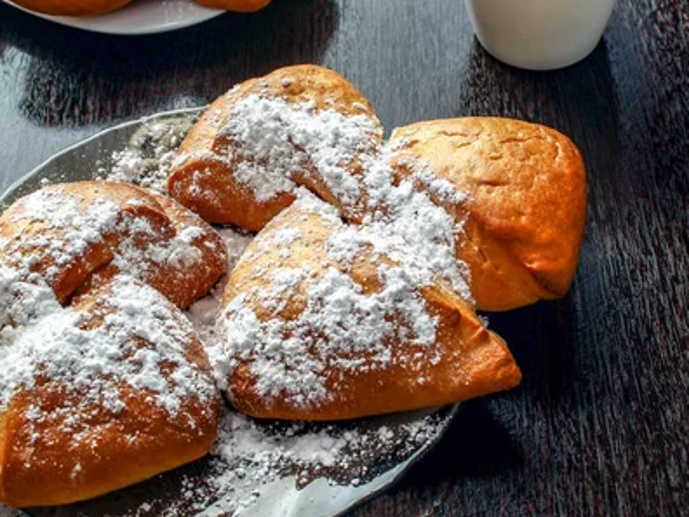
Q: What distance separates pixel (x=594, y=333) from the sugar-dusted roll at (x=350, y=324)? Tell me briefly.
A: Looks like 10.9 cm.
Q: What distance separates pixel (x=44, y=107) from pixel (x=178, y=369)? Tell me briefly.
A: Looks like 20.6 cm.
Q: Tell me how far into the scene the sugar-dusted roll at (x=350, y=324) sits, measured from the camera. Tell me briefly.
A: About 57.3 cm from the camera.
Q: How far does pixel (x=178, y=369) lie from the point of view of this shot? Tell me briefly.
A: Estimated at 57.1 cm.
Q: Could you estimate how far pixel (x=148, y=392) is from the camera? Tell me briefly.
A: I'd estimate 56.3 cm.
Q: Check if pixel (x=44, y=107) is closer to camera than pixel (x=594, y=333). Return a boolean.
A: False
